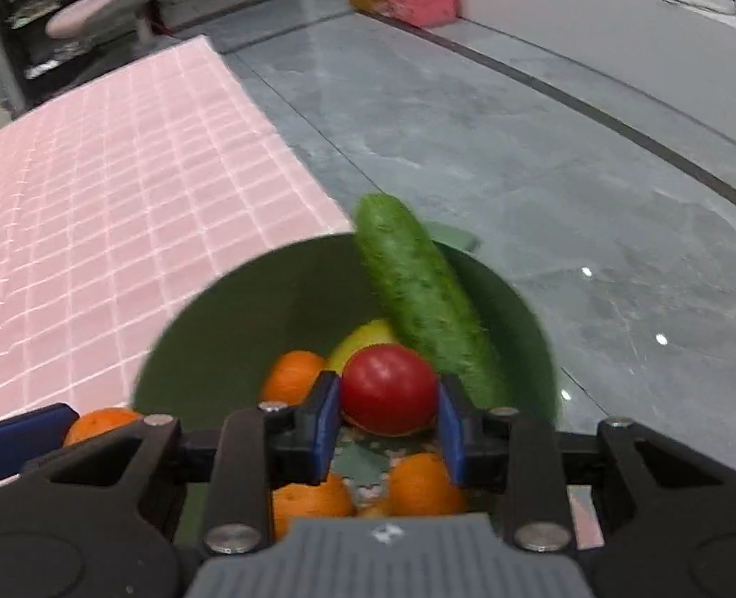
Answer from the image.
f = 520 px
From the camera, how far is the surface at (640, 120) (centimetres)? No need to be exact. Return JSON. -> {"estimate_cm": 121}
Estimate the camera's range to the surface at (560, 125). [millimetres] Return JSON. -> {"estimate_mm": 1236}
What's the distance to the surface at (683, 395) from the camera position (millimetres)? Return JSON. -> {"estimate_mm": 695}
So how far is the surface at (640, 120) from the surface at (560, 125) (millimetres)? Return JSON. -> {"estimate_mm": 233}
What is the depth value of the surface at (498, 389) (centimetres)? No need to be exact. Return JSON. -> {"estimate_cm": 20}
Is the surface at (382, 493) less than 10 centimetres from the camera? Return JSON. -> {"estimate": false}
